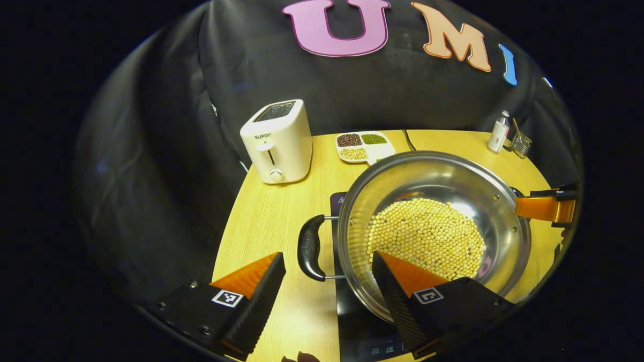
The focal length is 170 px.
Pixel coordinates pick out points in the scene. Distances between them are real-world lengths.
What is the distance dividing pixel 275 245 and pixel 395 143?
447 millimetres

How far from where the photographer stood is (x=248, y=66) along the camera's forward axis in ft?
1.202

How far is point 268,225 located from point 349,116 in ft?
1.388

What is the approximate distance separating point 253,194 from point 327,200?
179 mm

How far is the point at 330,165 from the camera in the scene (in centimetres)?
43.5

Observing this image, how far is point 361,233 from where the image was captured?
0.198 metres

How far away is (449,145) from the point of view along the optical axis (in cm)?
44.4

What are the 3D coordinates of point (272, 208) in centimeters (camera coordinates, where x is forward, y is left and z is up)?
(35.0, 10.6, -6.6)

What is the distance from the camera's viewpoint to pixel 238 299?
0.196 feet

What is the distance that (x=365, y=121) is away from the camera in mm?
511

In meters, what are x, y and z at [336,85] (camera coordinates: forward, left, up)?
(0.422, -0.039, 0.314)

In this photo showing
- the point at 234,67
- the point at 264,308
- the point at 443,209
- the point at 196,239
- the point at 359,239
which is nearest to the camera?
the point at 264,308

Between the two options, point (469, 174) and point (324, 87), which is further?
point (324, 87)

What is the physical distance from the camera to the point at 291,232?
11.82 inches

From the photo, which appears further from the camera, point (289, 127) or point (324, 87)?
point (324, 87)

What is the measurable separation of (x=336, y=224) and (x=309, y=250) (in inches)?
3.82

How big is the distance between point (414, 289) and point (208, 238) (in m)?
0.622

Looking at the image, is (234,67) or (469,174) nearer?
(469,174)

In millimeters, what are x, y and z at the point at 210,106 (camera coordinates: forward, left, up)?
(451, 392, 299)

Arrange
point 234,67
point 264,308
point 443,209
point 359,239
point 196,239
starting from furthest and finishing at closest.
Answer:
point 196,239, point 234,67, point 443,209, point 359,239, point 264,308

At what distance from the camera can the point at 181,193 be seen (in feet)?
1.285

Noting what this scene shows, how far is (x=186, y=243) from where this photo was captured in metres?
0.360

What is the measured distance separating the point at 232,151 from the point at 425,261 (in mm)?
694
